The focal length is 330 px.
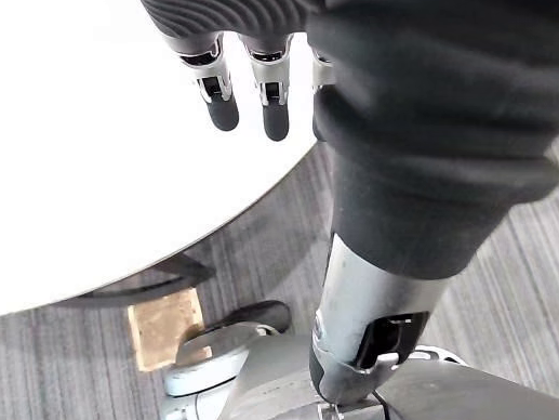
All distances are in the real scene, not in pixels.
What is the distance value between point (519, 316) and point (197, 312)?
2.091 ft

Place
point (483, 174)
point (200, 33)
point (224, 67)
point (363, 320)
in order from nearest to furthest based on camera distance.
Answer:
1. point (483, 174)
2. point (363, 320)
3. point (200, 33)
4. point (224, 67)

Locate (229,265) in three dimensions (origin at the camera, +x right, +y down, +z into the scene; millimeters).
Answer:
(-96, 110, 651)

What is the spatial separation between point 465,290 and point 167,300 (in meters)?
0.586

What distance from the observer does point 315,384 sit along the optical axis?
4.23 inches

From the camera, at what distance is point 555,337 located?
604mm

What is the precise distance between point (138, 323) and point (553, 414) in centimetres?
65.3

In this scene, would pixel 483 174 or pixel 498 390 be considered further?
pixel 498 390

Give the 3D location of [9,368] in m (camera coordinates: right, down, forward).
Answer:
(-0.471, 0.278, 0.612)

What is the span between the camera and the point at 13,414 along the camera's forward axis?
23.29 inches

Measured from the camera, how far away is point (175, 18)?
9.7 centimetres

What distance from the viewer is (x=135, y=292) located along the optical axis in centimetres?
64.6

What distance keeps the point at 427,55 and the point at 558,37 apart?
0.056 ft

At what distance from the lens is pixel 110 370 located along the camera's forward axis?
60.7cm

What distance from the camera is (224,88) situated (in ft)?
0.525

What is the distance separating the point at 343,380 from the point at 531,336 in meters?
0.730

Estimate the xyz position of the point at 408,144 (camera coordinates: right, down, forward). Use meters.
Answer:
(0.021, -0.011, 0.051)

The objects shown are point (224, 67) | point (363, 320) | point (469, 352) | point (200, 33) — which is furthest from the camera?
point (469, 352)

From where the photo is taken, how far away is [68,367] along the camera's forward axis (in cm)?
61.0

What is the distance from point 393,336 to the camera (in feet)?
0.258

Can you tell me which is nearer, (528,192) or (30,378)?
(528,192)

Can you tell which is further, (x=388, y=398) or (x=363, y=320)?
(x=388, y=398)

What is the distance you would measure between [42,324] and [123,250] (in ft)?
1.749
